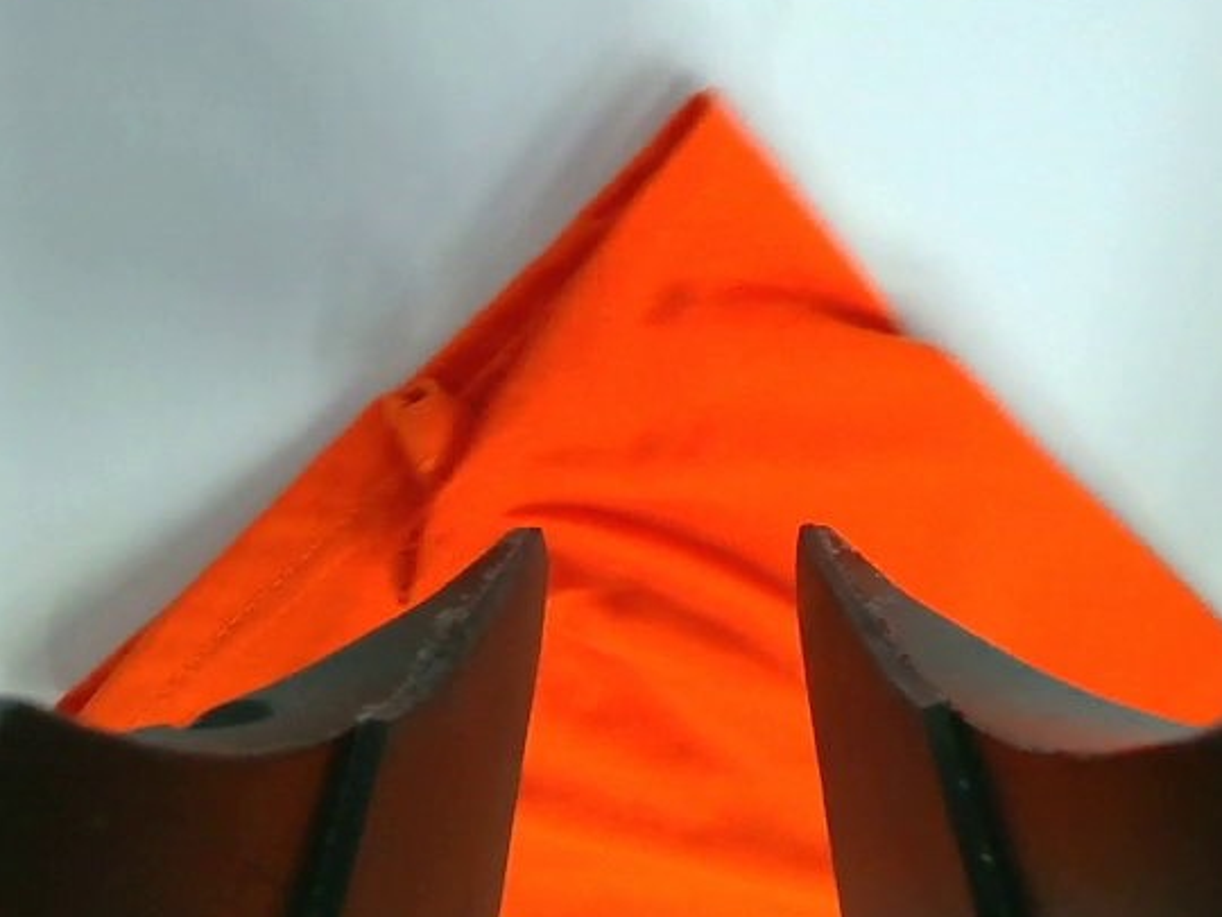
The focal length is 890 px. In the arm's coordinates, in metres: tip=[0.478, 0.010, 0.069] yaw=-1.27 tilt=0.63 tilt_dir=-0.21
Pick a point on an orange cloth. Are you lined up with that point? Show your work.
Orange cloth: pixel (686, 386)
Going straight down, the gripper lands at: (593, 446)
Error right in the image ≈ 0.021 m
Error up in the image ≈ 0.011 m
Image right, in the arm's axes = (cos(yaw), sin(yaw)) = (cos(-1.27), sin(-1.27)) = (0.296, -0.955)
Image up, in the arm's axes = (-sin(yaw), cos(yaw)) = (0.955, 0.296)
Move = error right · image right + error up · image up = 0.021 · (0.296, -0.955) + 0.011 · (0.955, 0.296) = (0.017, -0.017) m
New position = tip + move = (0.478, 0.010) + (0.017, -0.017) = (0.495, -0.007) m
Length of the move = √(0.017² + (-0.017)²) = 0.024 m
Lined up (within 0.02 m)? 0.024 ≥ 0.02, so no
